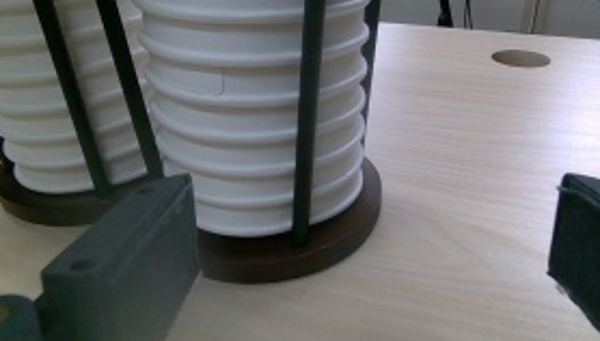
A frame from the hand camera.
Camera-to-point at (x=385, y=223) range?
8.4 in
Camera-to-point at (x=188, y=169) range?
7.1 in
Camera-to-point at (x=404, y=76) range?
14.6 in
